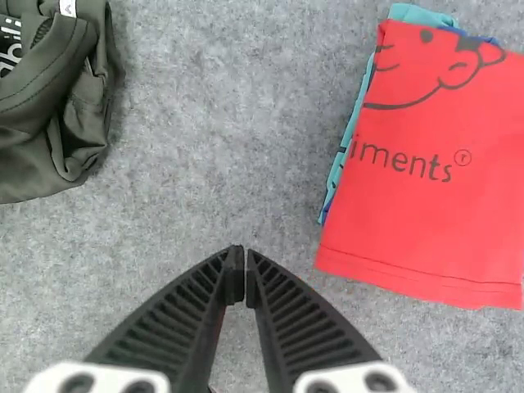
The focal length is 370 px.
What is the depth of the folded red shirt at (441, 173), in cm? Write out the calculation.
Physical size ≈ 17.4 cm
Edges: (412, 297), (474, 36)
Size in the image = √((474 − 412)² + (297 − 36)²) = 268 px
Depth = focal length × physical size / size in the image = 370 × 17.4 / 268 = 24.0 cm
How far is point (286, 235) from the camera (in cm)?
28.6
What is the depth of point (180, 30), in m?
0.27
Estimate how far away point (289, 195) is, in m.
0.28
